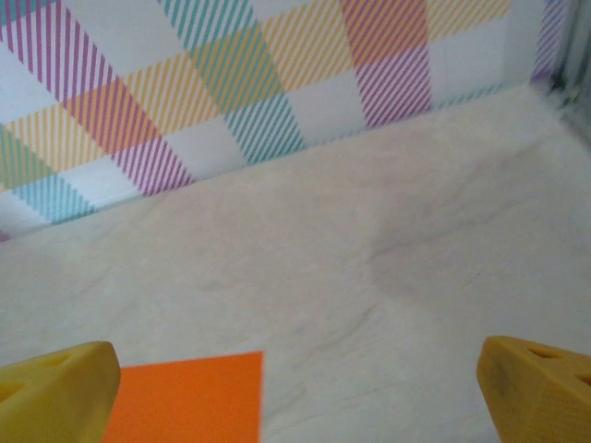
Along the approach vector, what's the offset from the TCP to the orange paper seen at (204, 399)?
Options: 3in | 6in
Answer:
6in
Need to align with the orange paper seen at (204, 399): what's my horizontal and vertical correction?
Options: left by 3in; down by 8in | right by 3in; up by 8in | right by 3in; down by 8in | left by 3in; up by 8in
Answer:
left by 3in; down by 8in
